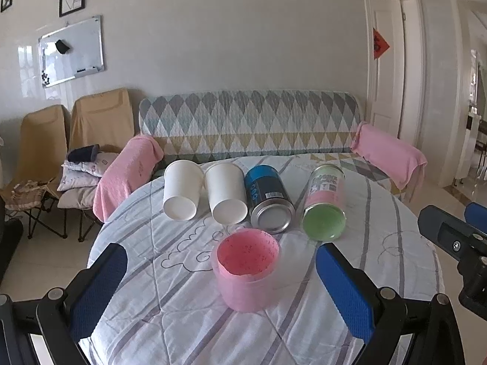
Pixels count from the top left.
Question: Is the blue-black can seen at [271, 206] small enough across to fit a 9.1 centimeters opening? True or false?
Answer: True

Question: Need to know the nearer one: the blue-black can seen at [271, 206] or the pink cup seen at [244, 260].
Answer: pink cup

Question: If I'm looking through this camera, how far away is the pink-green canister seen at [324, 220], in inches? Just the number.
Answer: 10.8

